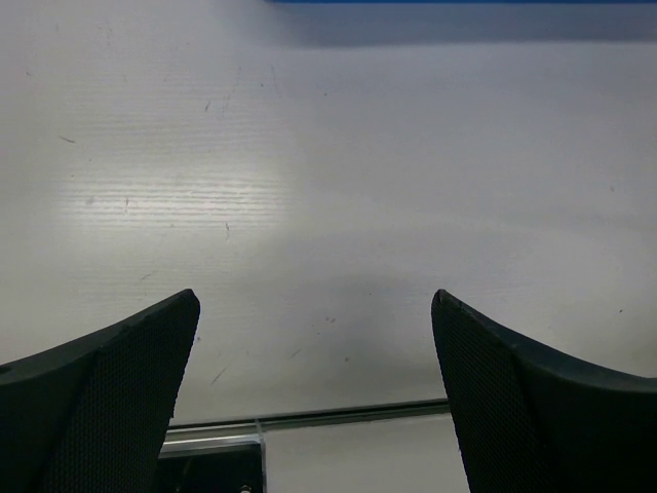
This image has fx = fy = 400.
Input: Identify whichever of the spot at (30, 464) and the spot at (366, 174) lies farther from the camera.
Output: spot at (366, 174)
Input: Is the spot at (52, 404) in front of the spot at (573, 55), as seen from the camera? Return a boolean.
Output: True
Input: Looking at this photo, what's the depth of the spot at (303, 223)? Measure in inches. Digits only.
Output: 14
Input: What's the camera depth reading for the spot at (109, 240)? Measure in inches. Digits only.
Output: 13
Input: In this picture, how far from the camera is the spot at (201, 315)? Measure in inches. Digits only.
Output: 14
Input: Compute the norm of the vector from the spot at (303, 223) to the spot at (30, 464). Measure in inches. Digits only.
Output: 12
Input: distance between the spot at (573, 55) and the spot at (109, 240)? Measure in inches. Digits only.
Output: 18
